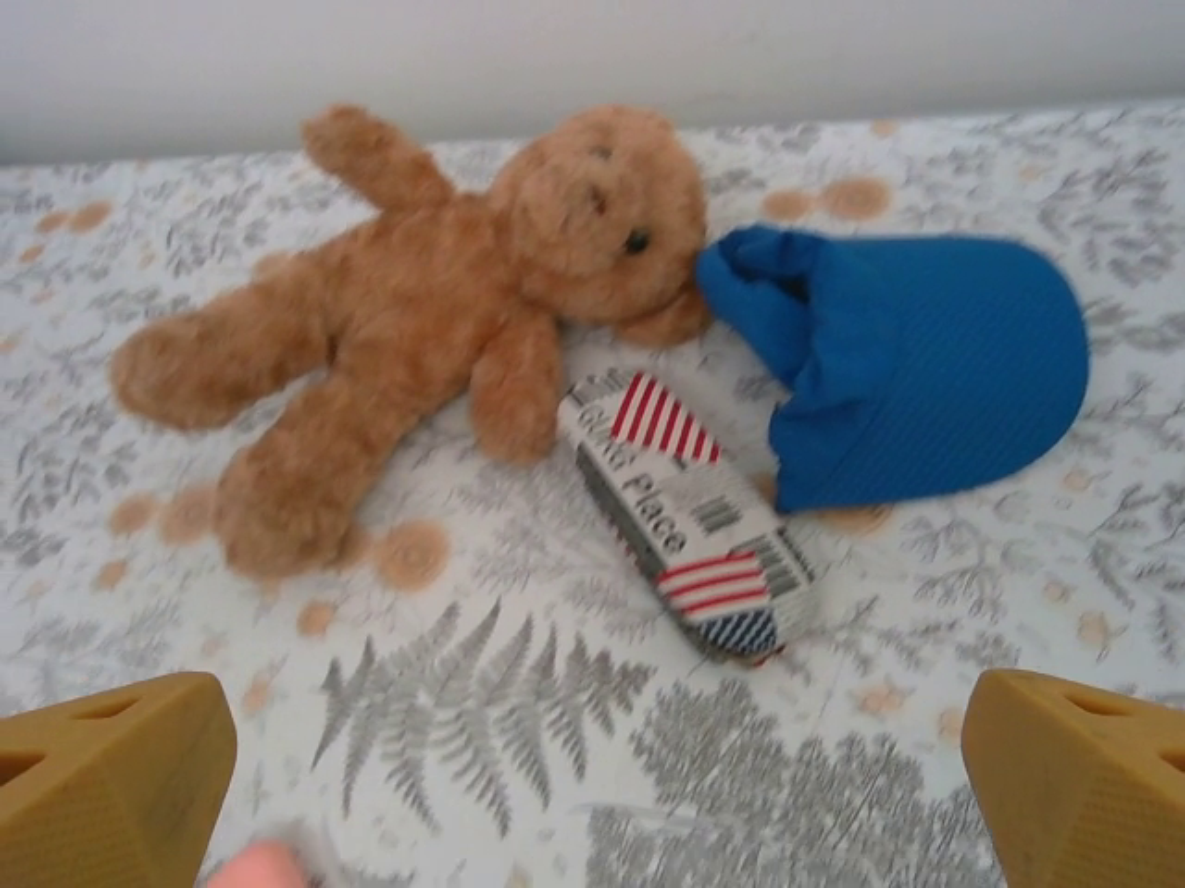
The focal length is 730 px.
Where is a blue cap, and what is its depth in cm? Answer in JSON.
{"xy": [932, 356], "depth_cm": 32.7}
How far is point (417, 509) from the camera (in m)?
0.386
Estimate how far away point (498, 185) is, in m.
0.375
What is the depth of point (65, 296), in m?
0.561
